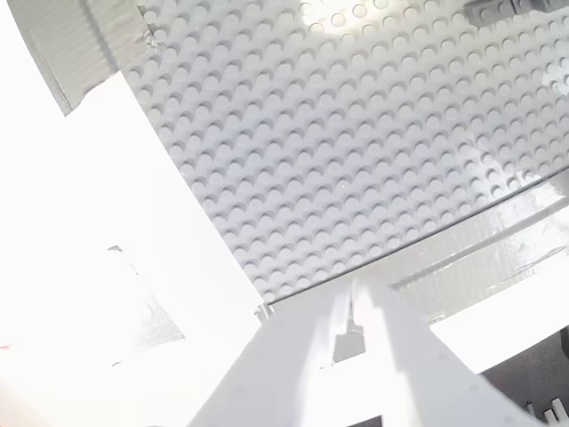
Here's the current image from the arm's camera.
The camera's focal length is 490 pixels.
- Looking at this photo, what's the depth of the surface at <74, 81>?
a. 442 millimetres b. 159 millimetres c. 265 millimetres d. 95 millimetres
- b
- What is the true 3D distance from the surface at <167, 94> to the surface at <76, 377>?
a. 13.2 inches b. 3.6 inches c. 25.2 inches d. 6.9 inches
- d
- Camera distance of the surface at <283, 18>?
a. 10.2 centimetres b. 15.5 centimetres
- b
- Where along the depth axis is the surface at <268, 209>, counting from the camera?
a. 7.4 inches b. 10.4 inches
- a
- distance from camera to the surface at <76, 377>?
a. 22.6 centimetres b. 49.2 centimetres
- a
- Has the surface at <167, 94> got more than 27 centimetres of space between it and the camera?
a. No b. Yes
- a
